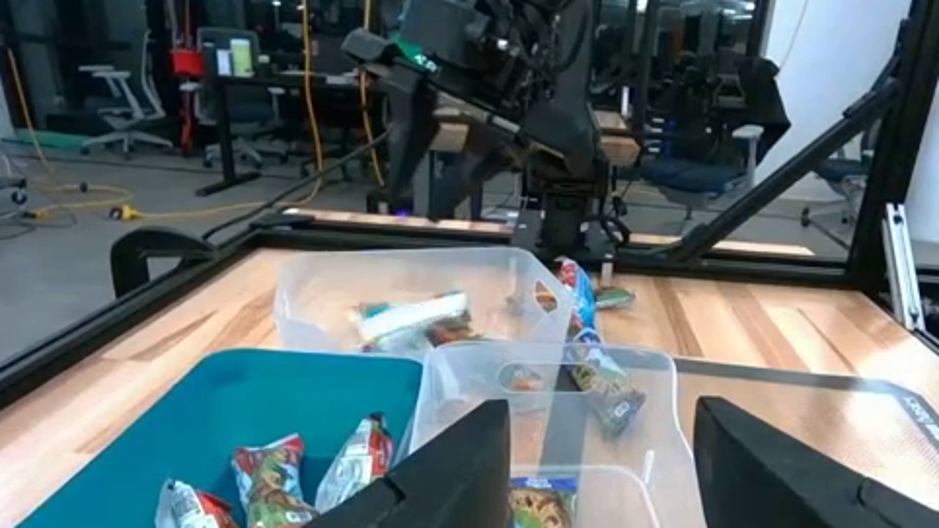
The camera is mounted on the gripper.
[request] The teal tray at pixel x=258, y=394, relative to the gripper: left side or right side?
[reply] Left, I think.
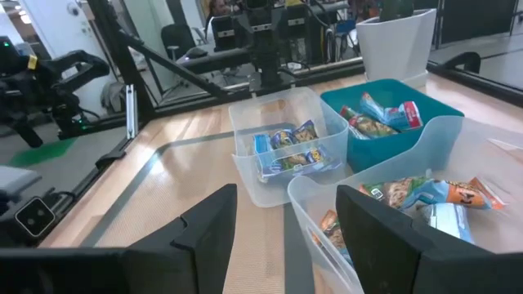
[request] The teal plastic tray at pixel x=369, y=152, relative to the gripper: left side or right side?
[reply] Right, I think.
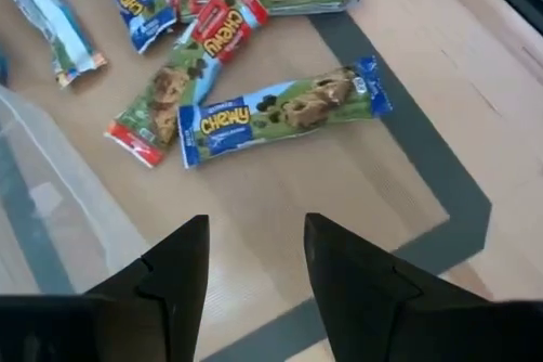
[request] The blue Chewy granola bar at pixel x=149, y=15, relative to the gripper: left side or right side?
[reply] Left, I think.
